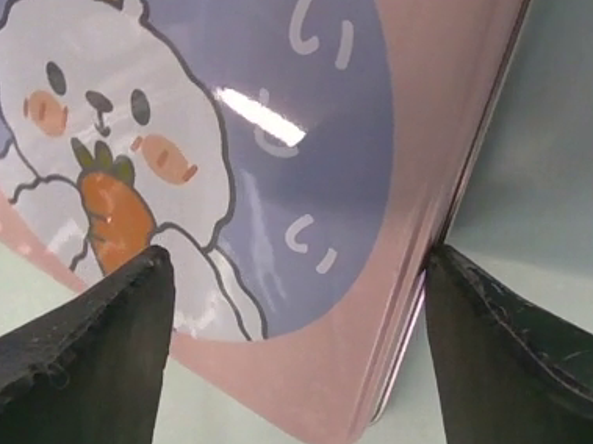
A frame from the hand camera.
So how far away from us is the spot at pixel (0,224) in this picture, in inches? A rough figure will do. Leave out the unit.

10

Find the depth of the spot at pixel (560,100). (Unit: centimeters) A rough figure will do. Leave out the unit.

13

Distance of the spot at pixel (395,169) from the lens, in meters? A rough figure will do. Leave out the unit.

0.14

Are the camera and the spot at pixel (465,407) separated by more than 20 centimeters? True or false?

false

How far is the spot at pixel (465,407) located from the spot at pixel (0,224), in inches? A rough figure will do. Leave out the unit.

8

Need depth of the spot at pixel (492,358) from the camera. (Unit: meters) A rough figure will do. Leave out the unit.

0.09

